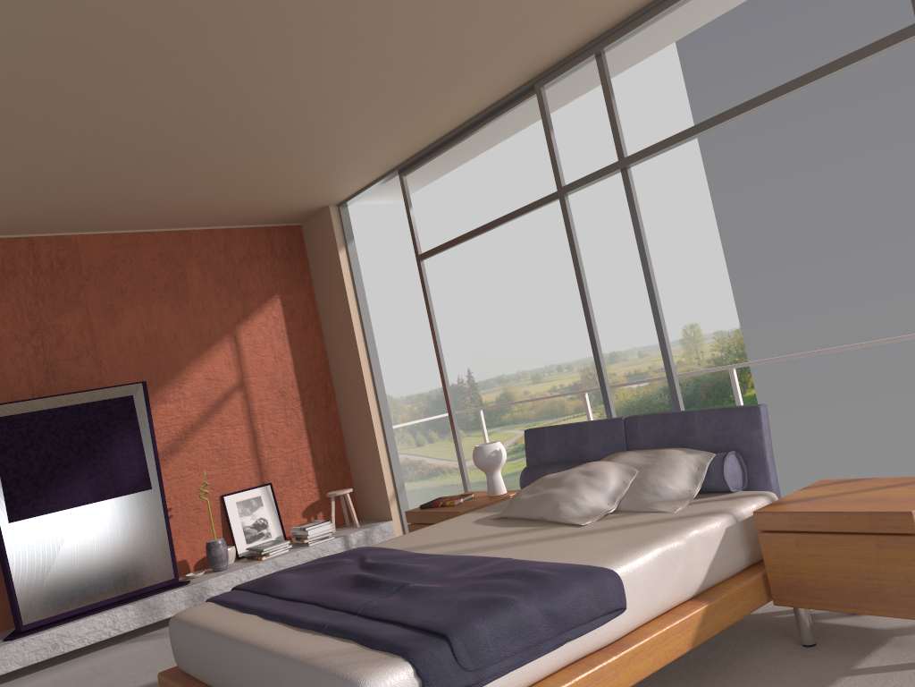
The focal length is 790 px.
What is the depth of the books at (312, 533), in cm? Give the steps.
Edge pixels: (290, 534), (332, 529)
Physical size ≈ 35.8 cm
Size in the image = √((332 - 290)² + (534 - 529)²) = 42 px
Depth = focal length · physical size / size in the image = 790 · 35.8 / 42 = 673.4 cm
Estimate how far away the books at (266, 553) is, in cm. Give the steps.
Edge pixels: (241, 555), (289, 550)
Physical size ≈ 39.2 cm
Size in the image = √((289 - 241)² + (555 - 550)²) = 48 px
Depth = focal length · physical size / size in the image = 790 · 39.2 / 48 = 645.2 cm
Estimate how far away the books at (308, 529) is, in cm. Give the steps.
Edge pixels: (290, 534), (332, 525)
Physical size ≈ 36.1 cm
Size in the image = √((332 - 290)² + (534 - 525)²) = 43 px
Depth = focal length · physical size / size in the image = 790 · 36.1 / 43 = 663.2 cm
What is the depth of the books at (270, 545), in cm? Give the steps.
Edge pixels: (246, 548), (289, 542)
Physical size ≈ 35.4 cm
Size in the image = √((289 - 246)² + (548 - 542)²) = 43 px
Depth = focal length · physical size / size in the image = 790 · 35.4 / 43 = 650.4 cm
